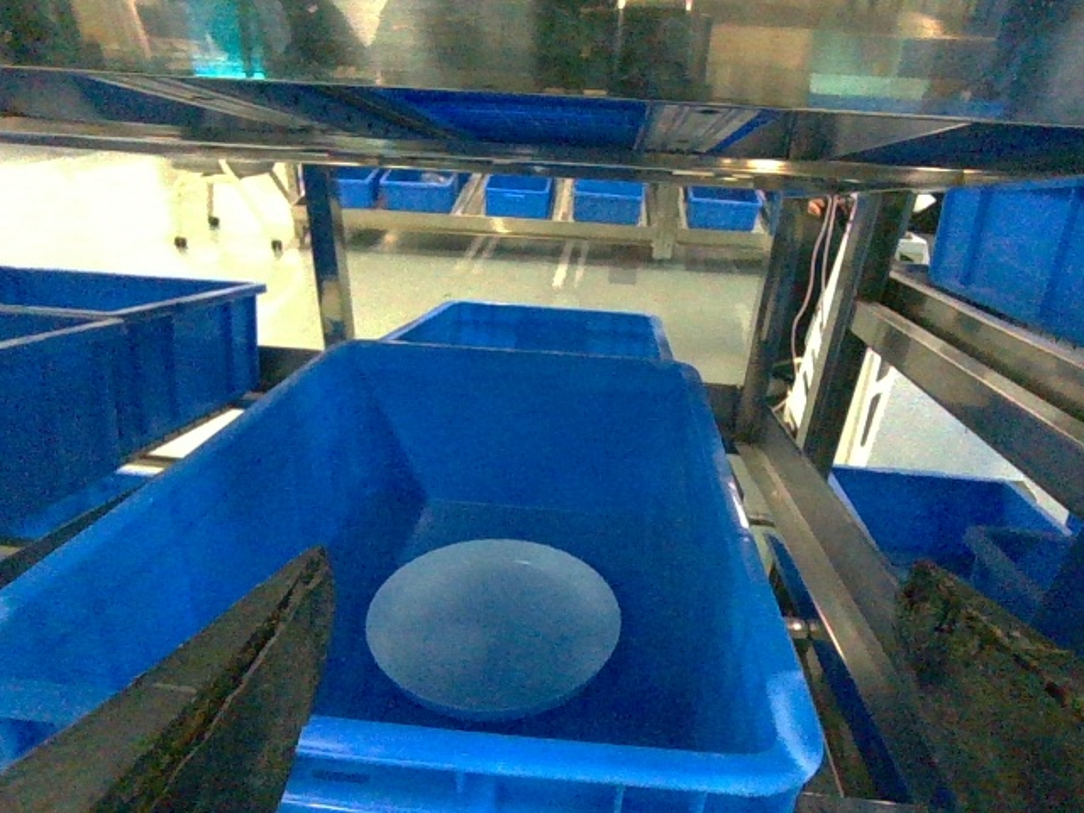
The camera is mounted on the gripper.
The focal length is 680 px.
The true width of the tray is seven inches.
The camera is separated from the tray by twenty inches.
